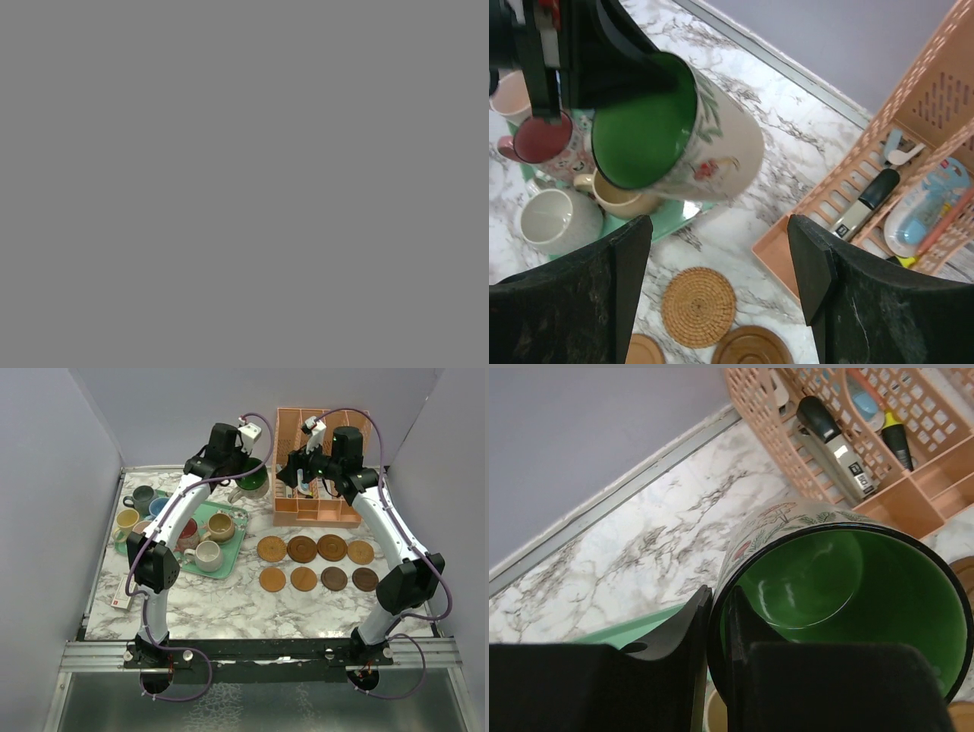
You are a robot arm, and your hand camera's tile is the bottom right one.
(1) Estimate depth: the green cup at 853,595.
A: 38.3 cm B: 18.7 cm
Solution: B: 18.7 cm
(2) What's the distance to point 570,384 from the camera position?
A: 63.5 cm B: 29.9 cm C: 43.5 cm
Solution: B: 29.9 cm
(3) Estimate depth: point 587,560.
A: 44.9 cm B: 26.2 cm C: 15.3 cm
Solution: A: 44.9 cm
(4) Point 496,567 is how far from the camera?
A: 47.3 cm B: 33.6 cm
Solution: A: 47.3 cm
